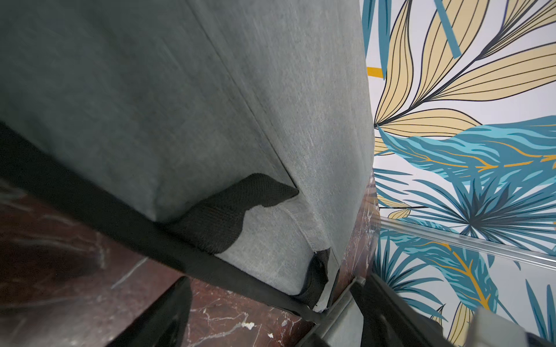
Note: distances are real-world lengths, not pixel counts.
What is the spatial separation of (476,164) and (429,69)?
280mm

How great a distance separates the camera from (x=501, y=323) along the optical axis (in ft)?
0.385

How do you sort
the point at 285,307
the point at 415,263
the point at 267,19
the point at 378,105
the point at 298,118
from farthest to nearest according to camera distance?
the point at 415,263, the point at 378,105, the point at 285,307, the point at 298,118, the point at 267,19

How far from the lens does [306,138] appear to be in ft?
0.530

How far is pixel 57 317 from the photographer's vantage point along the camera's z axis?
0.081 metres

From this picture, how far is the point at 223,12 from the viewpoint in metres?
0.092

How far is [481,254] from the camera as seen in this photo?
691mm

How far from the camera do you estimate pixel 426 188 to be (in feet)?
1.983

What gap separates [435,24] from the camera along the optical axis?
296mm

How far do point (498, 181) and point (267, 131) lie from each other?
0.656m

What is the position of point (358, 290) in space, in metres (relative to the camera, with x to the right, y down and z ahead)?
(0.182, 0.245, 0.432)

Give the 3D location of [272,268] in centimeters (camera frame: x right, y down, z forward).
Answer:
(-0.4, 6.6, 14.5)

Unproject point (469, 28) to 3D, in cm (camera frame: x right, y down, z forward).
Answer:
(28.3, -20.0, 28.6)

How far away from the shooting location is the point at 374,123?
486mm

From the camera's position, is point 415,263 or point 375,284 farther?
point 415,263

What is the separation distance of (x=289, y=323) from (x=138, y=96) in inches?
11.17

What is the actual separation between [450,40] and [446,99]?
109 millimetres

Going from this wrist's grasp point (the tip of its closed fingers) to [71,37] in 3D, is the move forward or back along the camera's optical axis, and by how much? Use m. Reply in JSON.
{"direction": "back", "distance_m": 0.034}

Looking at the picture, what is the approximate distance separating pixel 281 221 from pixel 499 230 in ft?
2.848

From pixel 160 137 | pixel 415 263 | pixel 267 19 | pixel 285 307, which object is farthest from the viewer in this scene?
pixel 415 263

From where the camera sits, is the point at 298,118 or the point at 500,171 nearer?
the point at 298,118

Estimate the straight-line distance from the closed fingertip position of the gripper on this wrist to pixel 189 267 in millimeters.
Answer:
44

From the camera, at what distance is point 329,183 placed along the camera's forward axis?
21.2 centimetres

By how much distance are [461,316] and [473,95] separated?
26.71 inches

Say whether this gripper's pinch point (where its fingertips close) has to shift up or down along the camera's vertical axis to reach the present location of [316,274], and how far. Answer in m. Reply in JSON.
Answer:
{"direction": "down", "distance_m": 0.049}

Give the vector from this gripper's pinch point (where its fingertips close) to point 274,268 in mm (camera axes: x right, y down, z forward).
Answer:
(-3, 17, 52)

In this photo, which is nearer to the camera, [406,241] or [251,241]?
[251,241]
